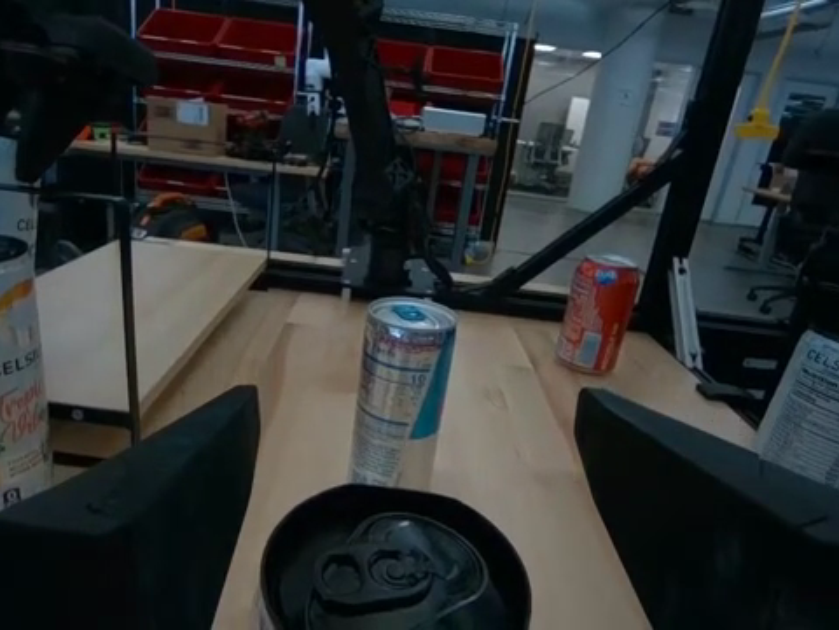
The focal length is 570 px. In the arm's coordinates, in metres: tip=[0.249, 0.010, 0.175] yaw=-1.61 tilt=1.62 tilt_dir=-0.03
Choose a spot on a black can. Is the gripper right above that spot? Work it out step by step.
Black can: pixel (387, 559)
Going straight down, the gripper lands at: (410, 556)
Offset right in the image ≈ -0.005 m
Offset up in the image ≈ -0.001 m
Image right, in the arm's axes = (cos(yaw), sin(yaw)) = (cos(-1.61), sin(-1.61)) = (-0.039, -0.999)
Image up, in the arm's axes = (-sin(yaw), cos(yaw)) = (0.999, -0.039)
Move = offset right × image right + offset up × image up = -0.005 × (-0.039, -0.999) + (-0.001) × (0.999, -0.039) = (-0.001, 0.005) m
New position = tip + move = (0.249, 0.010) + (-0.001, 0.005) = (0.248, 0.015) m
Length of the move = √((-0.001)² + 0.005²) = 0.005 m
Lined up (within 0.02 m)? 0.005 < 0.02, so yes
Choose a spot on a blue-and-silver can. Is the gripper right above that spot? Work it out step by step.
Blue-and-silver can: pixel (409, 324)
Going straight down, the gripper lands at: (410, 556)
Offset right in the image ≈ 0.009 m
Offset up in the image ≈ 0.197 m
Image right, in the arm's axes = (cos(yaw), sin(yaw)) = (cos(-1.61), sin(-1.61)) = (-0.039, -0.999)
Image up, in the arm's axes = (-sin(yaw), cos(yaw)) = (0.999, -0.039)
Move = offset right × image right + offset up × image up = 0.009 × (-0.039, -0.999) + 0.197 × (0.999, -0.039) = (0.196, -0.017) m
New position = tip + move = (0.249, 0.010) + (0.196, -0.017) = (0.445, -0.007) m
Length of the move = √(0.196² + (-0.017)²) = 0.197 m
Lined up (within 0.02 m)? 0.197 ≥ 0.02, so no
